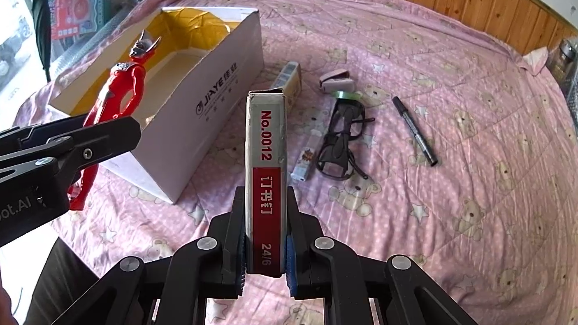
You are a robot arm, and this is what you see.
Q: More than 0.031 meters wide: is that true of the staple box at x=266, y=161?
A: no
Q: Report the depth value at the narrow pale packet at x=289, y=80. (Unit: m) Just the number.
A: 0.367
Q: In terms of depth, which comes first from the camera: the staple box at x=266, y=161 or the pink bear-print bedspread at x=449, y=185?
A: staple box
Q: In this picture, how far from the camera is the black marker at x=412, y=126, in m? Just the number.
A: 0.339
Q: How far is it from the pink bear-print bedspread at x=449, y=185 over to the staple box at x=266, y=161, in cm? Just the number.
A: 32.8
